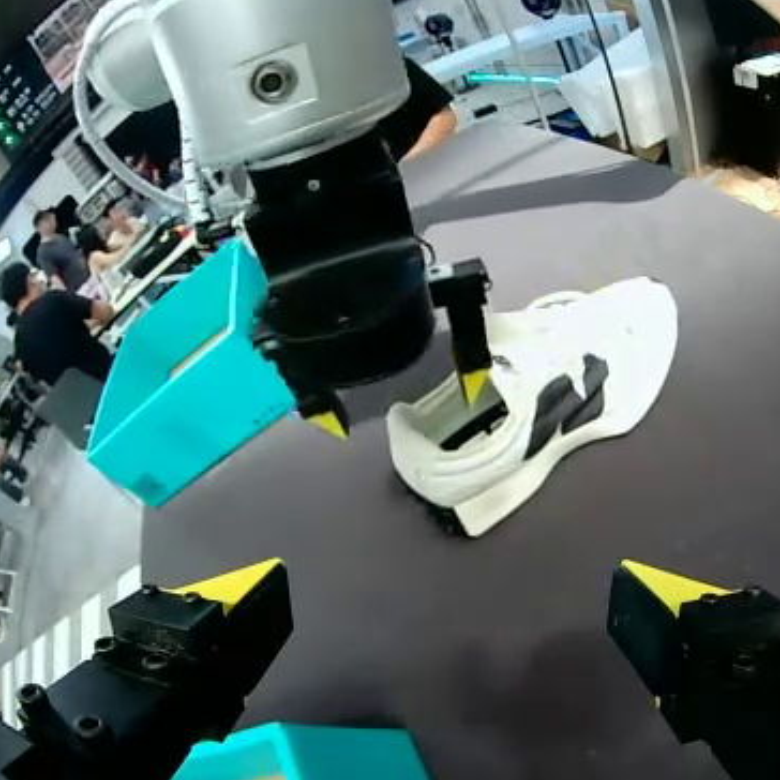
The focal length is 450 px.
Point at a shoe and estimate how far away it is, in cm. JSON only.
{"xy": [579, 358], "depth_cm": 33.5}
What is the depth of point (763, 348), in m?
0.354
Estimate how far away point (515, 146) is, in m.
0.831
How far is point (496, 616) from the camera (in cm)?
31.3
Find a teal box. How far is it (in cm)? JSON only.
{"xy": [189, 395], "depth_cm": 48.3}
